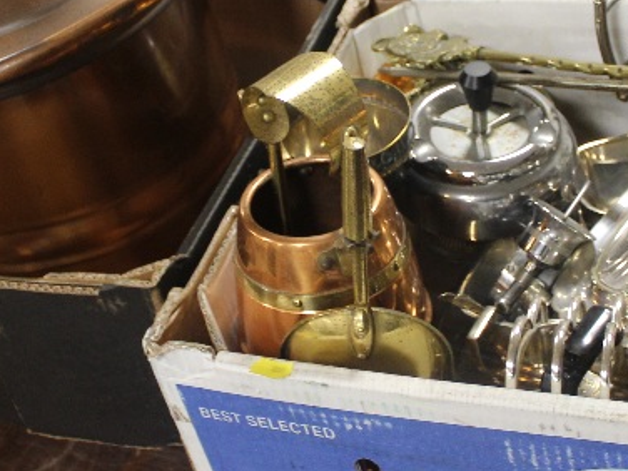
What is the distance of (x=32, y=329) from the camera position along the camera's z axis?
890 mm

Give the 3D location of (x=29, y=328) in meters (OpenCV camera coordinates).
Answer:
(-0.21, 0.07, 0.89)

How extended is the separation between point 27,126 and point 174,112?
0.13 m

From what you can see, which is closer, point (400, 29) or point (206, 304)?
point (206, 304)

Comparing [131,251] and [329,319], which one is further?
[131,251]

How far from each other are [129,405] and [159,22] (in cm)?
29

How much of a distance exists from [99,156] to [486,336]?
319mm

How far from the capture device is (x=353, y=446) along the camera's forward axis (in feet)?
2.50

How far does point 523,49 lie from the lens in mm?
1018

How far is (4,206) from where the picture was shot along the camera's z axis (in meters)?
0.92

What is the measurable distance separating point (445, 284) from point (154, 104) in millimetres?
270

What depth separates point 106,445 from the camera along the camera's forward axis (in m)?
0.99

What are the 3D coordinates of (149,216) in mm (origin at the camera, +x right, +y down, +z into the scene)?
(-131, -16, 958)

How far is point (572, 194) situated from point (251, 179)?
243mm

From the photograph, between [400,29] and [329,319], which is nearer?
[329,319]

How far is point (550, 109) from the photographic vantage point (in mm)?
919

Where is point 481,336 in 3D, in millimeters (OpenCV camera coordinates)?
(118, 70, 846)

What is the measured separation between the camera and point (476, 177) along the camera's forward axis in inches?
34.5

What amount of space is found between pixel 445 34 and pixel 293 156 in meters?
0.22

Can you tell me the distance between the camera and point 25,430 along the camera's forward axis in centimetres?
103

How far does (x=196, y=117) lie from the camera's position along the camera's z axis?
0.98m
